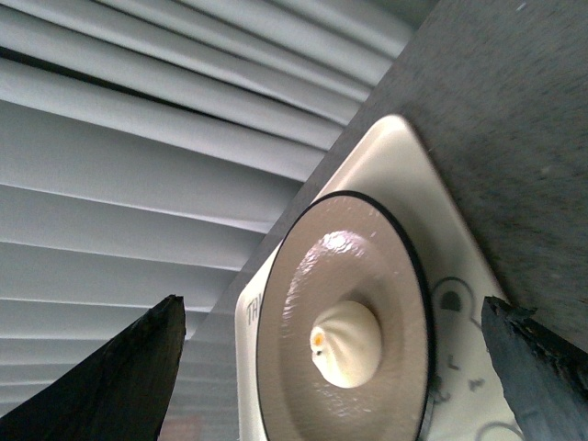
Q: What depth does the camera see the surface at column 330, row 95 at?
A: 37.4 cm
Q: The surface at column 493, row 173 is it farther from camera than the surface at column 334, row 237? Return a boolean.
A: False
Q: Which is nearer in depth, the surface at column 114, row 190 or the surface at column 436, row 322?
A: The surface at column 436, row 322
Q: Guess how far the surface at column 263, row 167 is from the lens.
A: 43.7 cm
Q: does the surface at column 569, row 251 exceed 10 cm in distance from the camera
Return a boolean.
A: True
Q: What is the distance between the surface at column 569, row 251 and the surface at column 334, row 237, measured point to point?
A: 15.9 cm
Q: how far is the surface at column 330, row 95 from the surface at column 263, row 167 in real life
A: 11.7 cm
